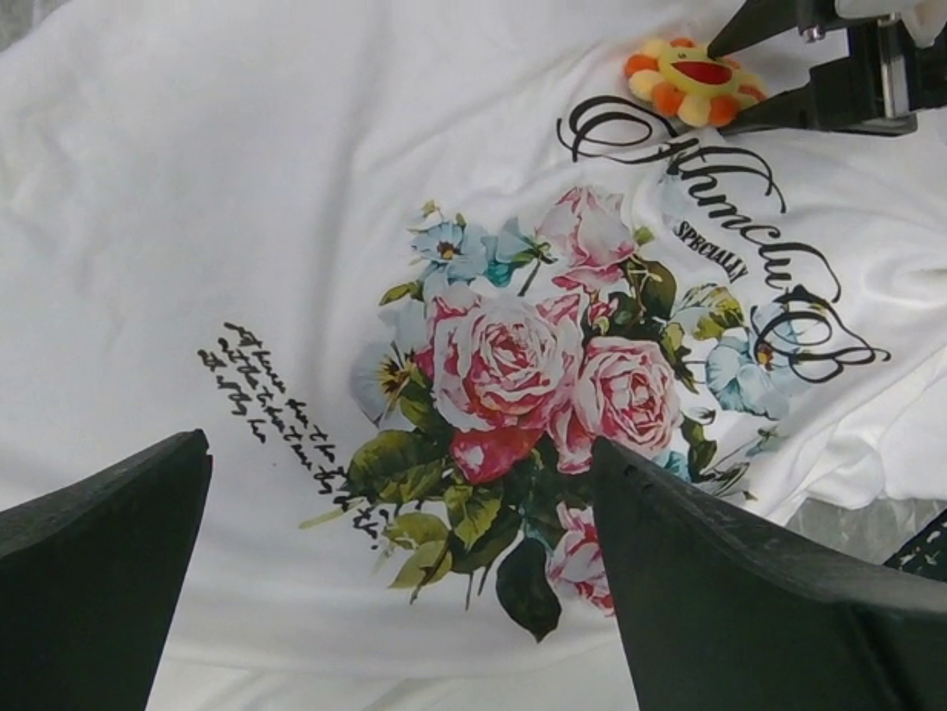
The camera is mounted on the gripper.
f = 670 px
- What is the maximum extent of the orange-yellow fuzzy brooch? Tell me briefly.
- The overall length of the orange-yellow fuzzy brooch works out to 5.9 centimeters.
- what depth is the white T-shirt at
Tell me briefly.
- Looking through the camera, the white T-shirt is about 28.2 centimeters away.
